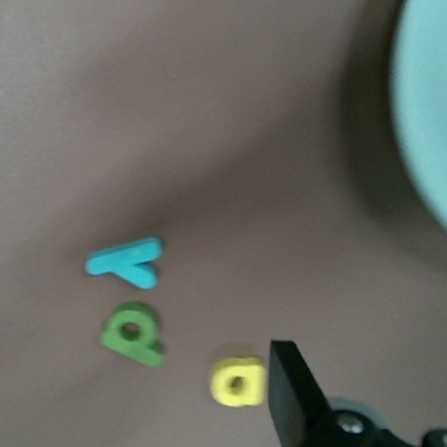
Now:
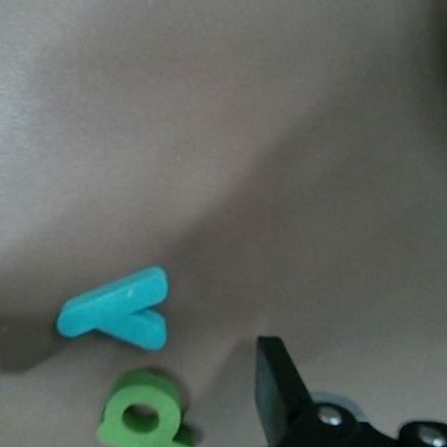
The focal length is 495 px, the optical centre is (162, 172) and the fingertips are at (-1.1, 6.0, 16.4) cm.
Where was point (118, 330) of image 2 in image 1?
[124, 274]
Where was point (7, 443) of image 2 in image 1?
[40, 340]
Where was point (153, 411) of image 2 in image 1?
[138, 329]
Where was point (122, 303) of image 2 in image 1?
[128, 258]
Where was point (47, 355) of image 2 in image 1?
[76, 284]
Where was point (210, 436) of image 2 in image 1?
[174, 349]
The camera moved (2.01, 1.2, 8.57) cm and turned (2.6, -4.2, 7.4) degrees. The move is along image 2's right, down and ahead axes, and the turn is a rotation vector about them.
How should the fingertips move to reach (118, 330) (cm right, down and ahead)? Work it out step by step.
Same point in image 1: (124, 274)
Lens distortion: small
Corrected for the turn = (124, 274) rotated by (-2.6, 4.2, -7.4) degrees = (175, 299)
Shift in x = 175 - 118 = 57 px
Pixels from centre = 175 - 162 = 13 px
Depth = (focal length * move right - pixels from centre * move ahead) / shift = (495 * 2.01 - 13 * 8.57) / 57 = (994.95 - 111.41) / 57 = 883.54 / 57 = 15.5 cm
Right of the camera = (x - centre x) * depth / focal length = (118 - 162) * 15.5 / 495 = -1.4 cm
Down from the camera = (y - centre y) * depth / focal length = (330 - 172) * 15.5 / 495 = 4.9 cm
From the fingertips = (right, down, depth) - fingertips = (-1.4, 4.9, 15.5) - (-1.1, 6.0, 16.4) = (-0.3, -1.1, -0.9) cm
Between the fingers? maybe
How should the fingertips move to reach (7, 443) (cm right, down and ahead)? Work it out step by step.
Same point in image 1: (40, 340)
Lens distortion: small
Corrected for the turn = (40, 340) rotated by (-2.6, 4.2, -7.4) degrees = (100, 375)
Shift in x = 100 - 7 = 93 px
Pixels from centre = 100 - 162 = -62 px
Depth = (focal length * move right - pixels from centre * move ahead) / shift = (495 * 2.01 - (-62) * 8.57) / 93 = (994.95 - (-531.34)) / 93 = 1526.29 / 93 = 16.4 cm
Right of the camera ≈ -5.2 cm
Down from the camera ≈ 9.1 cm
From the fingertips = (right, down, depth) - fingertips = (-5.2, 9.1, 16.4) - (-1.1, 6.0, 16.4) = (-4.1, 3.1, 0.0) cm
Between the fingers? no
